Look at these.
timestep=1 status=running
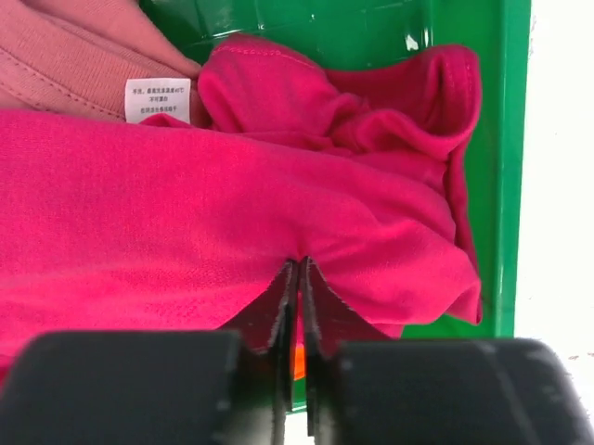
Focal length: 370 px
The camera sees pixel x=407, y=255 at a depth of 5.8 inches.
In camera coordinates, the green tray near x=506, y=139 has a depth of 6.0 inches.
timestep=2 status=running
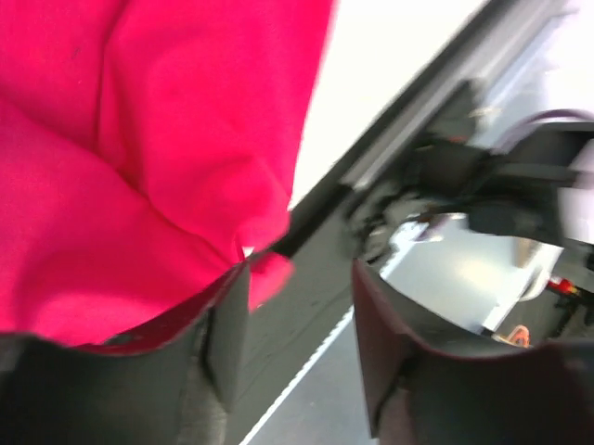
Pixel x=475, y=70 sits 14.5 inches from the camera.
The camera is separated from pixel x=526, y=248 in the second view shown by 25.5 inches.
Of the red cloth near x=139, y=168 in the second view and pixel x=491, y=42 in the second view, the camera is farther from pixel x=491, y=42 in the second view.
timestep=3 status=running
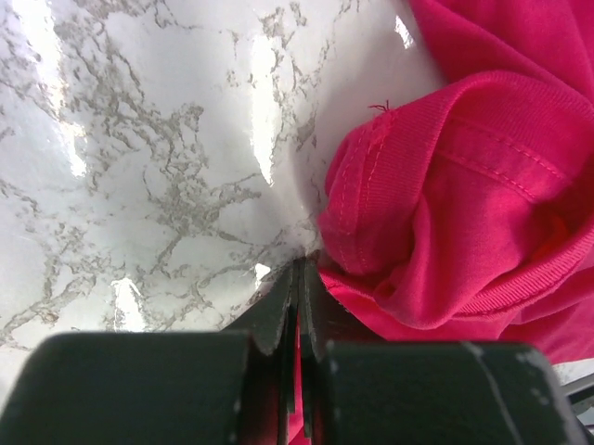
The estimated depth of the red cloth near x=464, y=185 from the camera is 4.1 inches.
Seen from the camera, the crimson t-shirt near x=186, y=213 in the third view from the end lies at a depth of 5.6 inches.
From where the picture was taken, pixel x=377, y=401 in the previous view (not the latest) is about 3.8 inches away.
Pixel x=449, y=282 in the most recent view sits 4.2 inches from the camera.
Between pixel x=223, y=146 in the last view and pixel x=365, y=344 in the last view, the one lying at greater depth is pixel x=223, y=146 in the last view.
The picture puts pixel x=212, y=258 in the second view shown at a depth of 9.3 inches.
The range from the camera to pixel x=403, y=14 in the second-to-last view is 11.2 inches.
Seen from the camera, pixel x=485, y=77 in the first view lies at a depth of 6.0 inches.
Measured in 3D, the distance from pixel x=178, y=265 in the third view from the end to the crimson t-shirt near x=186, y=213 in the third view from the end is 0.8 inches.
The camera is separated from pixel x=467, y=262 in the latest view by 4.1 inches.
